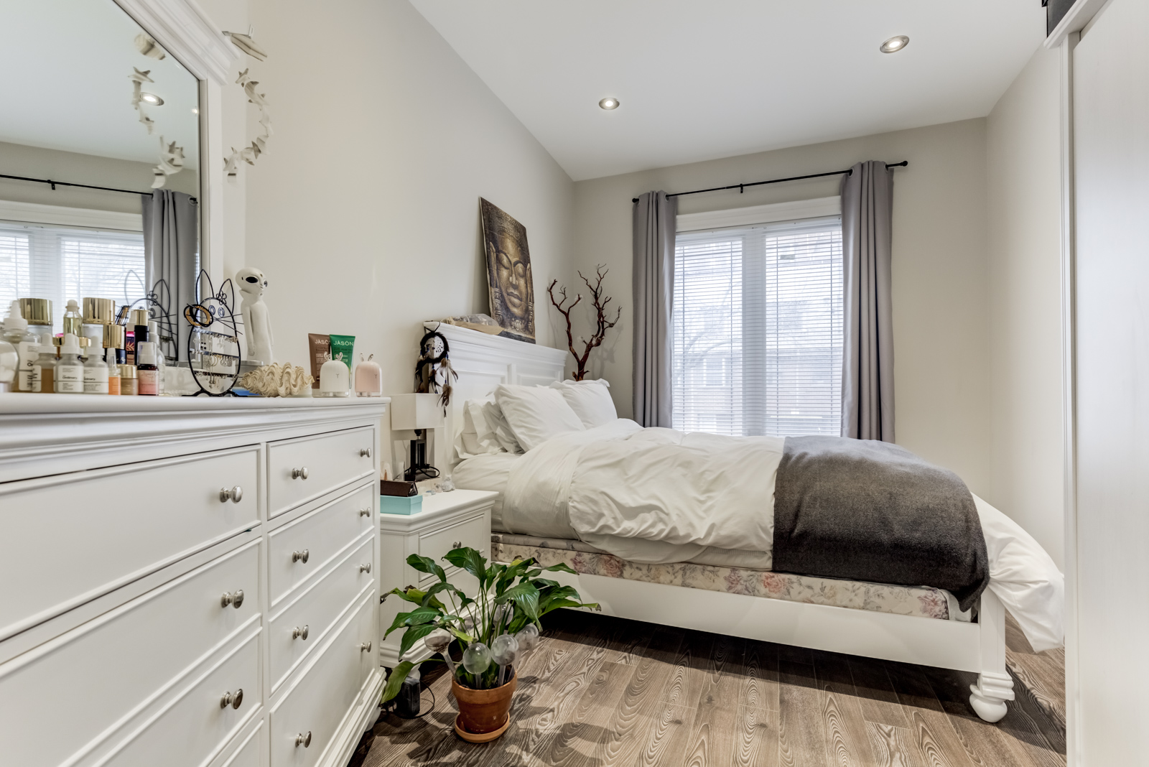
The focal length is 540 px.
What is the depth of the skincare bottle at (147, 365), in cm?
91.2
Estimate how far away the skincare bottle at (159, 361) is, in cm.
101.8
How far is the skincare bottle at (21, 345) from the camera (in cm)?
78.3
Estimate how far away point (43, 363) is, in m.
0.783
